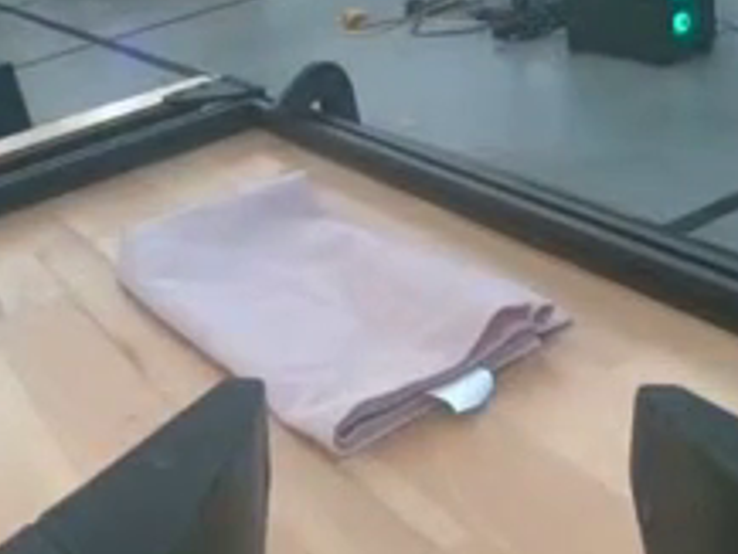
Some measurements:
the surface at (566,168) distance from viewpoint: 287.2 cm
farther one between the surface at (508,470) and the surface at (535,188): the surface at (535,188)
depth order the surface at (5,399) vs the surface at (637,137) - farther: the surface at (637,137)
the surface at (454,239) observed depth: 56.2 cm
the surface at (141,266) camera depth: 56.2 cm
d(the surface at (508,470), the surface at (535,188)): 21.7 cm
